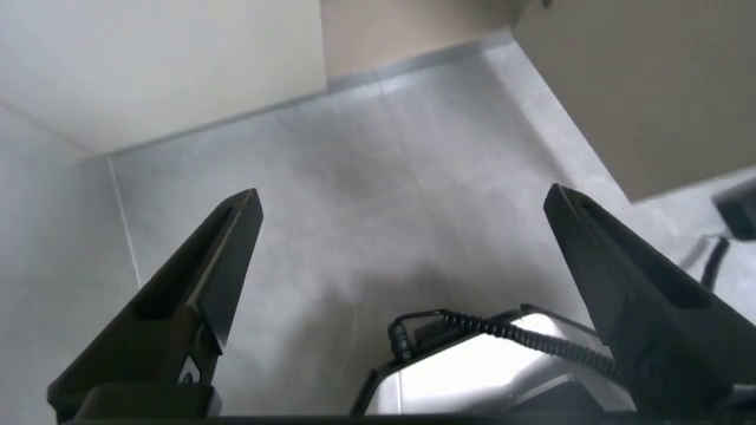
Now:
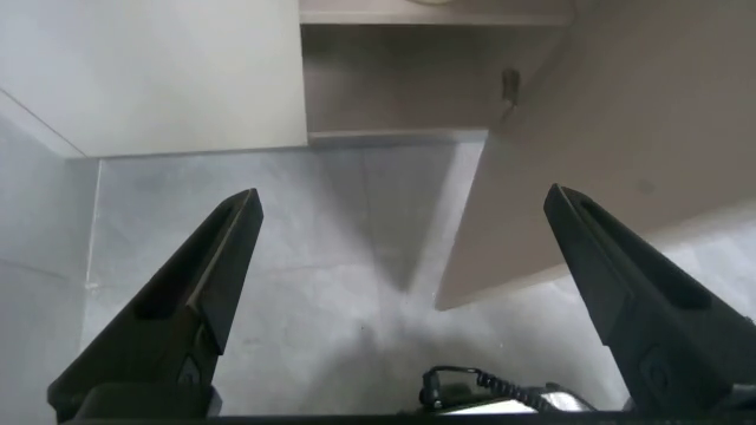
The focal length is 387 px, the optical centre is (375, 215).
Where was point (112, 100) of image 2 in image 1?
[115, 82]
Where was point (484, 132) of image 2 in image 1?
[508, 32]
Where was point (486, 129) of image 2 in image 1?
[508, 27]
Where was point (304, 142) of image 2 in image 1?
[322, 87]
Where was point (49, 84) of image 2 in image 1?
[41, 77]
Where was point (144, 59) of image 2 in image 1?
[144, 21]
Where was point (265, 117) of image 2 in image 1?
[282, 65]
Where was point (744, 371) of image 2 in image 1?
on the gripper
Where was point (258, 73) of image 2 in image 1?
[272, 12]
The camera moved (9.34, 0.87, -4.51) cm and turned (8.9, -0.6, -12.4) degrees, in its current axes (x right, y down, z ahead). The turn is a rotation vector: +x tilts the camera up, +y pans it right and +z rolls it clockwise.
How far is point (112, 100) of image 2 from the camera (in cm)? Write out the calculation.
In image 1: (115, 82)
Lens distortion: small
Without the rotation = (115, 82) rotated by (-8.9, 0.6, 12.4) degrees = (160, 98)
Disparity in x = 160 − 112 = 48 px
Pixels from centre = 160 − 375 = -215 px
Depth = (focal length × move right − pixels from centre × move ahead) / disparity = (387 × 9.34 − (-215) × (-4.51)) / 48 = (3614.58 − 969.65) / 48 = 2644.93 / 48 = 55.1 cm
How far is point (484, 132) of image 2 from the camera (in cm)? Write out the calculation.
In image 1: (508, 32)
Lens distortion: small
Without the rotation = (508, 32) rotated by (-8.9, 0.6, 12.4) degrees = (534, 131)
Disparity in x = 534 − 484 = 50 px
Pixels from centre = 534 − 375 = 159 px
Depth = (focal length × move right − pixels from centre × move ahead) / disparity = (387 × 9.34 − 159 × (-4.51)) / 50 = (3614.58 − (-717.09)) / 50 = 4331.67 / 50 = 86.6 cm
